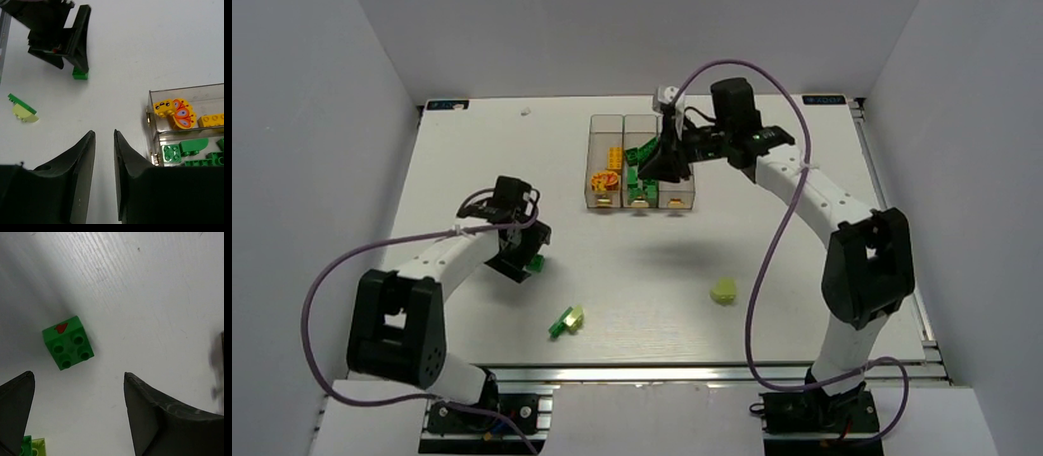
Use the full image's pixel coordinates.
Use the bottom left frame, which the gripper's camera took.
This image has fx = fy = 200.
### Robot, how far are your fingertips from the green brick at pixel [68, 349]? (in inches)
0.9

